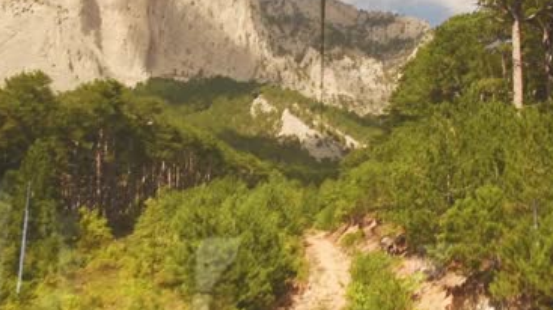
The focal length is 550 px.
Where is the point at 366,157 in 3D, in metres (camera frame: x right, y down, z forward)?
(8.90, 0.20, 54.08)

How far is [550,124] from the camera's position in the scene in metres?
15.0

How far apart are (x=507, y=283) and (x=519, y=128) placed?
604 centimetres

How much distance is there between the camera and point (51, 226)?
3156 cm

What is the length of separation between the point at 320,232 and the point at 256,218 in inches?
996

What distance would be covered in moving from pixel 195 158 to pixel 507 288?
229 feet

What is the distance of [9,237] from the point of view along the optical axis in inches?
1142

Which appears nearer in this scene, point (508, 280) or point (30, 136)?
point (508, 280)

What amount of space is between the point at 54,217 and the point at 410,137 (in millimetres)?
20708

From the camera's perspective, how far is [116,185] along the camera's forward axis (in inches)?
2468

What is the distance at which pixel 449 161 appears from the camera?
57.9 feet

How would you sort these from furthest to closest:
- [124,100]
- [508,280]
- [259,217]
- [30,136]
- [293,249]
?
[124,100] → [30,136] → [293,249] → [259,217] → [508,280]

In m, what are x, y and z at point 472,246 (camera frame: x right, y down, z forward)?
(4.96, 2.30, 13.96)

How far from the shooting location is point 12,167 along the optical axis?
46.2 meters

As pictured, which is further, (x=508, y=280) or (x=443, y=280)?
(x=443, y=280)

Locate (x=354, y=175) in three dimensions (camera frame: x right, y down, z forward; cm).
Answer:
(569, 145, 3992)

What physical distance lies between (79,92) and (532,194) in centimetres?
5134

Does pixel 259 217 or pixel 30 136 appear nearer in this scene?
pixel 259 217

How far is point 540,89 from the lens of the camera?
31004 millimetres

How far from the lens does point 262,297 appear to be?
21300 millimetres

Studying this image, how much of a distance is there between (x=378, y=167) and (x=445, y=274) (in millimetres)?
13030

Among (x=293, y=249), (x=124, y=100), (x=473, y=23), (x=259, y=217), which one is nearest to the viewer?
(x=259, y=217)

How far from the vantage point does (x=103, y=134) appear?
57086 mm
